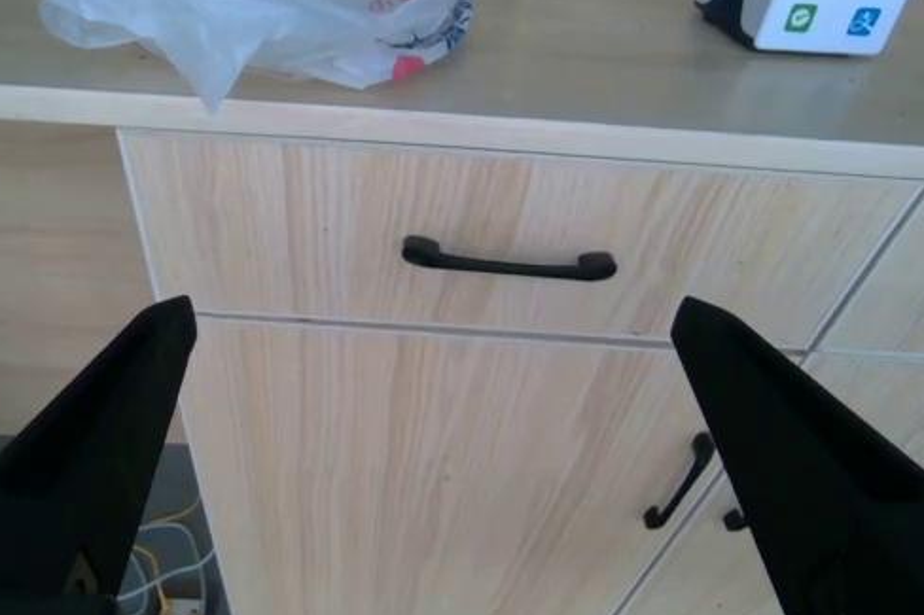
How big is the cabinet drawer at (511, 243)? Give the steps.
True size ≈ 41.9 cm
Edge pixels: (145, 220), (859, 265)
Size in the image = √((859 − 145)² + (265 − 220)²) = 715 px
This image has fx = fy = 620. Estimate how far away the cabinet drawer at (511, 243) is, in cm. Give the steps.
Depth = focal length × true size ÷ size in the image = 620 × 41.9 ÷ 715 = 36.3 cm
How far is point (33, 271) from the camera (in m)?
1.000
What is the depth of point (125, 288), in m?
1.018
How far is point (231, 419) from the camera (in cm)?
49.1
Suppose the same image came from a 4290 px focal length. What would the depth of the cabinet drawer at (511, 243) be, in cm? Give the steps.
Depth = focal length × true size ÷ size in the image = 4290 × 41.9 ÷ 715 = 251.4 cm
